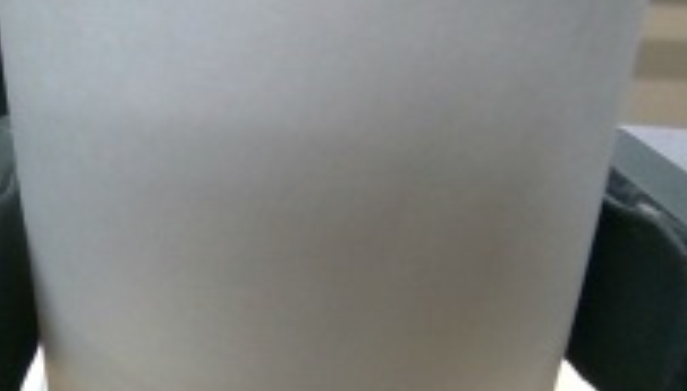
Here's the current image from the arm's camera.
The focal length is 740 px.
Query: I want the one farther from the camera, the point at <154, 83> or the point at <661, 117>.
Result: the point at <661, 117>
Query: Compute the depth of the point at <124, 226> in camera coordinates.
Result: 5.9 cm
Query: What's the distance to the cup at pixel <311, 103> from the camera position?
Result: 5.1 cm
Query: The point at <386, 331> — depth?
Result: 6.3 cm
Query: Estimate how far from the lens the point at <297, 73> is.
Result: 5.0 cm
Query: Based on this photo, what's the distance between the point at <661, 117> and the cup at pixel <311, 103>?
Result: 155.3 cm
Query: Work out how far the point at <168, 52> is from the camera's viewpoint.
Result: 5.0 cm
Query: Length of the straight line joining the point at <297, 73> and the point at <154, 83>?
Result: 1.1 cm
